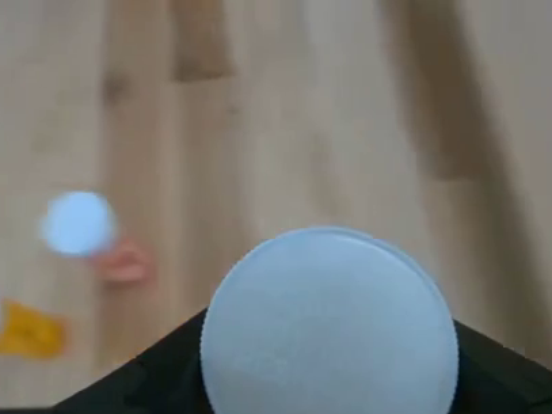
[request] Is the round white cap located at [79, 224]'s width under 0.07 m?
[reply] yes
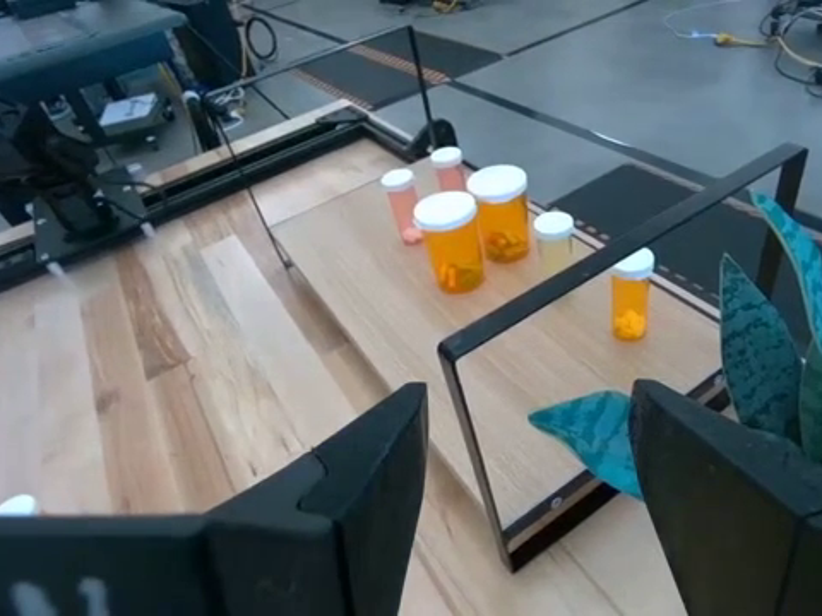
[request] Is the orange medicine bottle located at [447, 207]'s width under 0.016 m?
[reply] no
